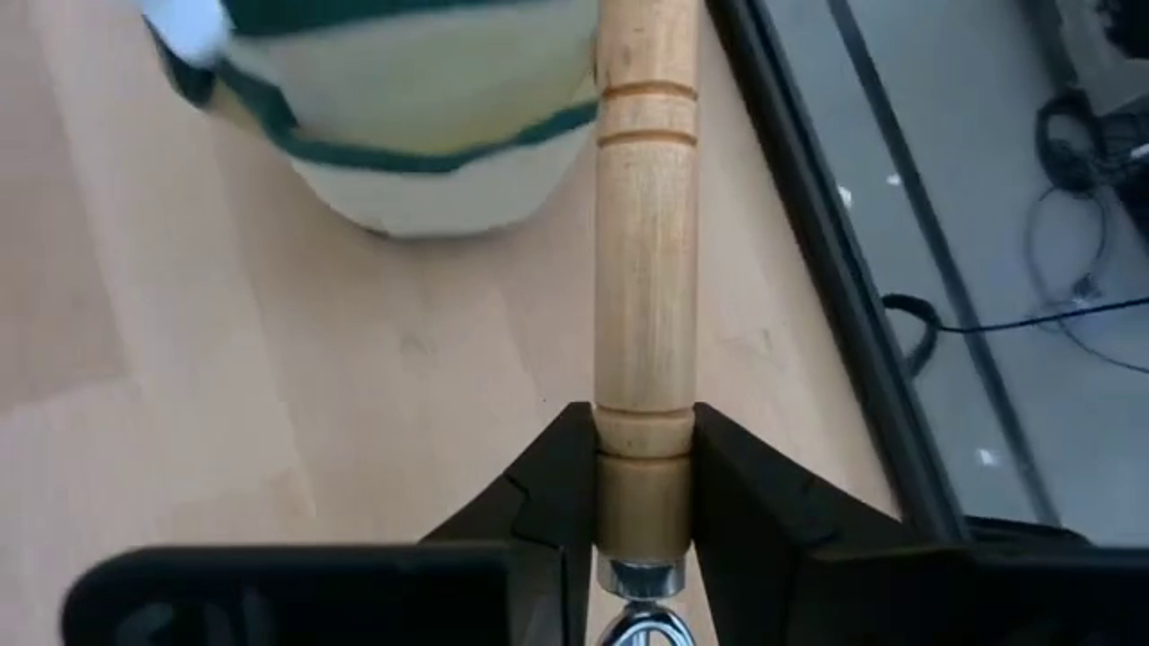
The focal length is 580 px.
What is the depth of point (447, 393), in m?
0.24
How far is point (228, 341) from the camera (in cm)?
21.9
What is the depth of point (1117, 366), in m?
1.55
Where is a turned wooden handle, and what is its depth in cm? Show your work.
Location: (649, 27)
Edges: (597, 280), (696, 282)
Apparent size = √((696 - 597)² + (282 - 280)²) = 99 px
Physical size ≈ 1.6 cm
Depth = focal length · physical size / apparent size = 580 · 1.6 / 99 = 9.4 cm
